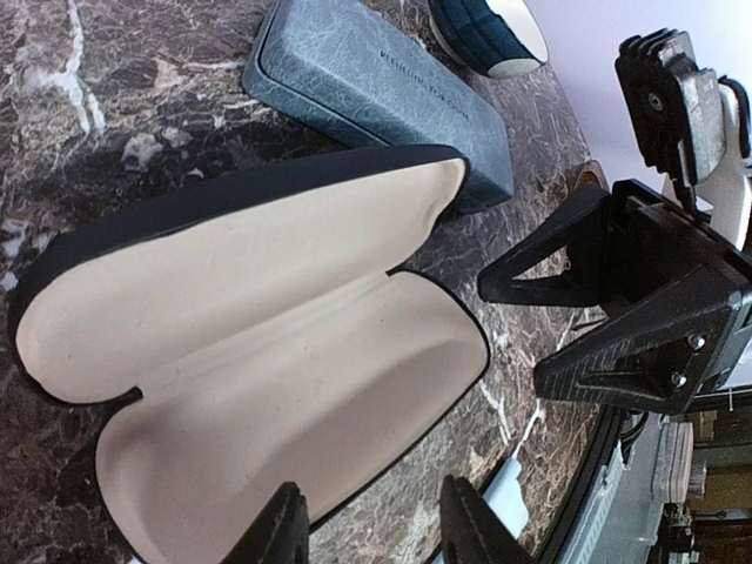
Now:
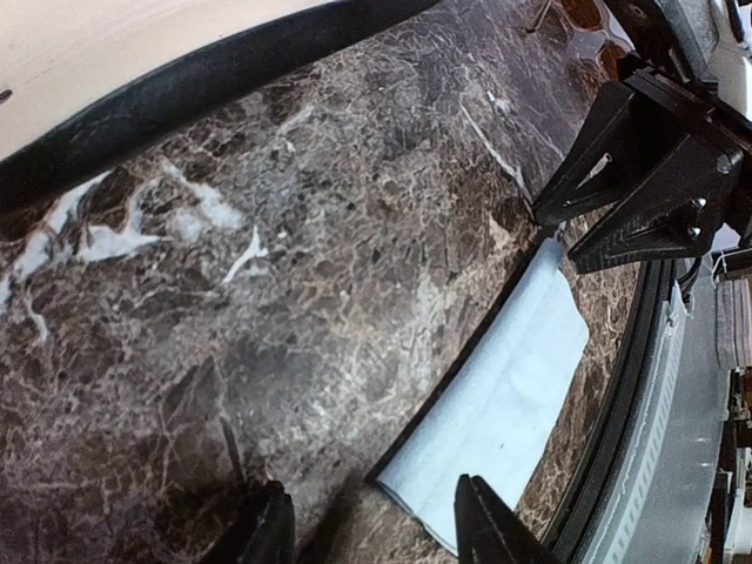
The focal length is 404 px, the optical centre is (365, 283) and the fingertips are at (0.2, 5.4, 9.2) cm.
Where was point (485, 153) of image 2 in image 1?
[480, 396]
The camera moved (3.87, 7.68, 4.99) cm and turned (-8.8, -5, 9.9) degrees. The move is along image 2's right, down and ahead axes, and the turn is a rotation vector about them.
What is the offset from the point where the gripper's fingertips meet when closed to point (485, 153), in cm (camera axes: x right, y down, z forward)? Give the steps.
In image 1: (480, 396)
Lens distortion: too large to triangulate
Estimated depth: about 17.2 cm
Right of the camera: about 5.5 cm
Down from the camera: about -5.9 cm
Offset = (right, down, depth) - fingertips = (5.5, -5.9, 17.2) - (0.2, 5.4, 9.2) = (5.3, -11.3, 8.0) cm
If I closed now, would that point be between the fingertips? no
